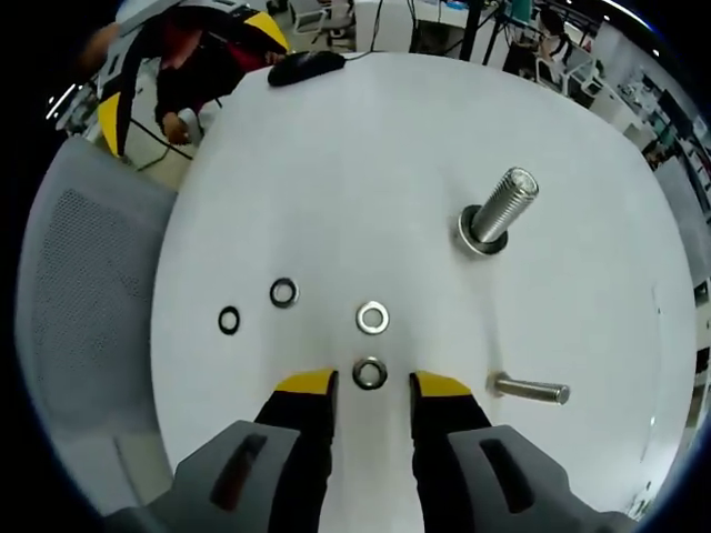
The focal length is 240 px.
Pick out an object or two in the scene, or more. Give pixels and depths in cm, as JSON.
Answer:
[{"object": "large upright bolt", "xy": [497, 211], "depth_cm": 10.4}, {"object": "thin small bolt", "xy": [530, 389], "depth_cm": 7.9}]

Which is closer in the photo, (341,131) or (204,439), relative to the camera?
(204,439)

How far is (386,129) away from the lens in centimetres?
18.5

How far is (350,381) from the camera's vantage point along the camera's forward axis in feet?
0.40

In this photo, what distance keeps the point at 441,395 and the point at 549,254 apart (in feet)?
0.48

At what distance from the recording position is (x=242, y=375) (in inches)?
4.79

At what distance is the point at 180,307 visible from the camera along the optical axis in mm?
136

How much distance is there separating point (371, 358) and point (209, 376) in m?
0.11

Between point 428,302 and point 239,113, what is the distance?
0.953ft

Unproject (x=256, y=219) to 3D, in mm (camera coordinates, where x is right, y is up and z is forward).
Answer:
(-78, 38, 156)

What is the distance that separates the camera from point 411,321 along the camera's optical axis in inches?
5.19

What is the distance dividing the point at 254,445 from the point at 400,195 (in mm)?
162

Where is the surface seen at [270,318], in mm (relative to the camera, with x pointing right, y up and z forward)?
(-56, -28, 134)

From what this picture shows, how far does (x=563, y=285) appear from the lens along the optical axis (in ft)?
0.44

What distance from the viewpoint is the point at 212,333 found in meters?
0.13

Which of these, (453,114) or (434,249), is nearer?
(434,249)

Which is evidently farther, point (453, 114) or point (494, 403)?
point (453, 114)

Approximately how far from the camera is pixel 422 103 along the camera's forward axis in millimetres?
201
